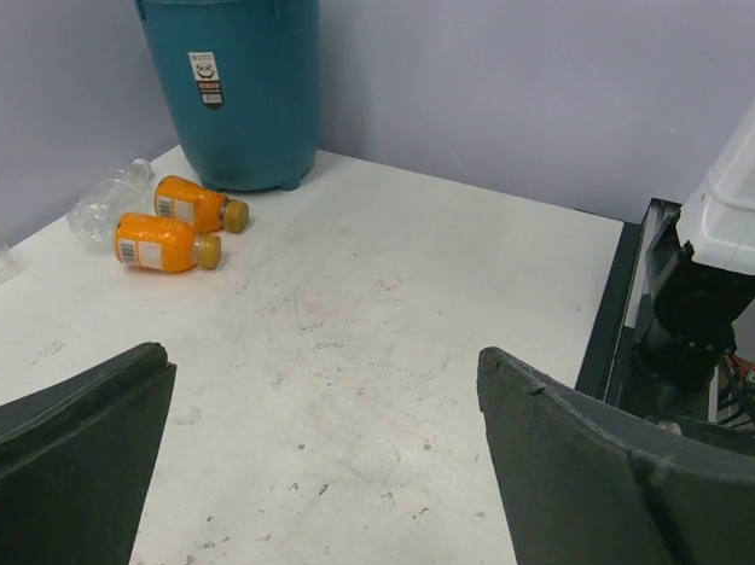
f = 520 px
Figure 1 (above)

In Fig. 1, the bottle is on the left.
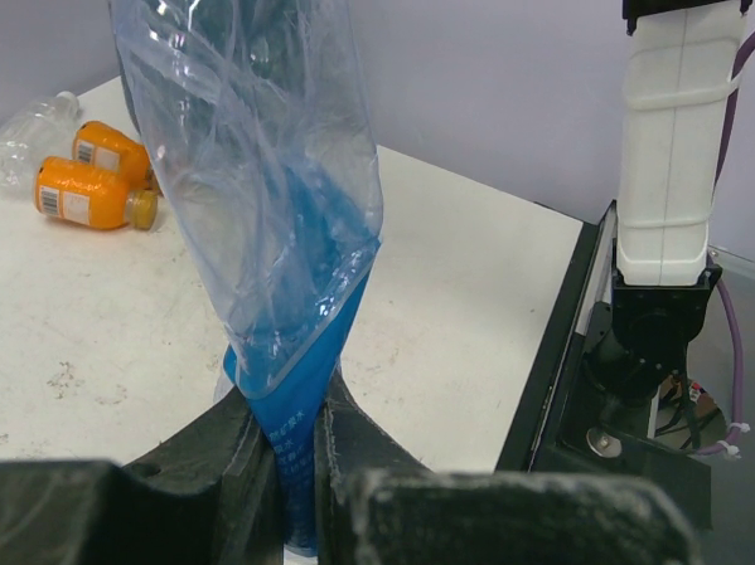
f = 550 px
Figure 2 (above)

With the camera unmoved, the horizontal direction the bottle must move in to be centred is right.
